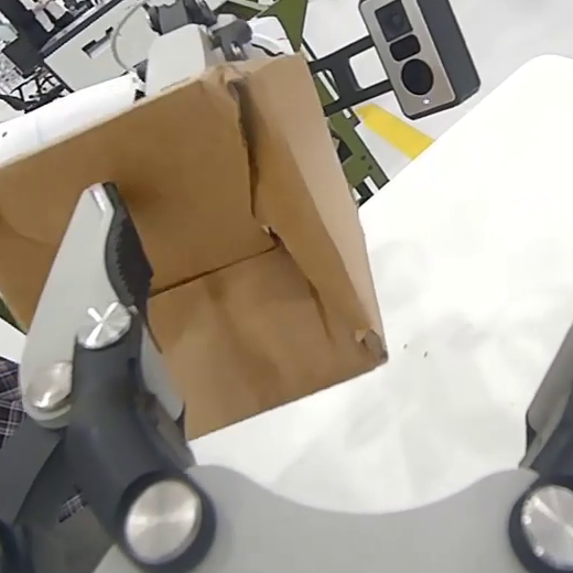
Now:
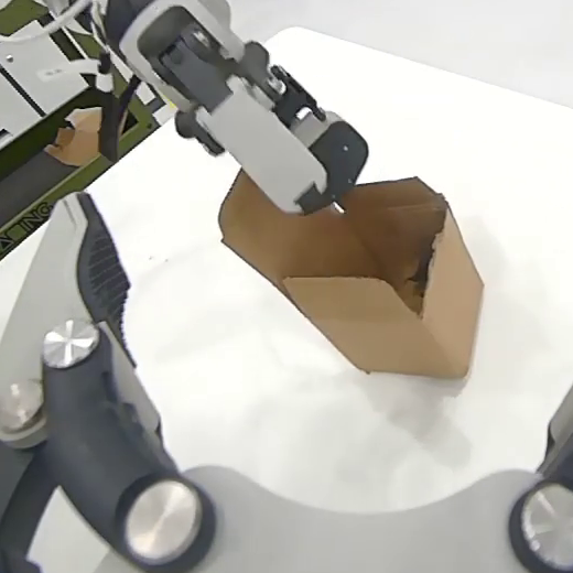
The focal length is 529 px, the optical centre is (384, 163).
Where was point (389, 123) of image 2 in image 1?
out of view
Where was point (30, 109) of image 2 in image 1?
hidden
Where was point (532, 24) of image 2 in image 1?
out of view
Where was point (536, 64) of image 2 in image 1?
out of view
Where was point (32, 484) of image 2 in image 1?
on the gripper
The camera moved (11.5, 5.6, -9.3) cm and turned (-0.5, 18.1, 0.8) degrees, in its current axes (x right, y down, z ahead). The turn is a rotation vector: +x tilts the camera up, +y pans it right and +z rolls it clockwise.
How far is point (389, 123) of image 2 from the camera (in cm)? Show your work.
In image 1: out of view, so can't triangulate
Depth ≈ 54.6 cm
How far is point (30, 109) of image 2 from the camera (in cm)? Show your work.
In image 1: hidden, so can't triangulate
Depth ≈ 169.4 cm
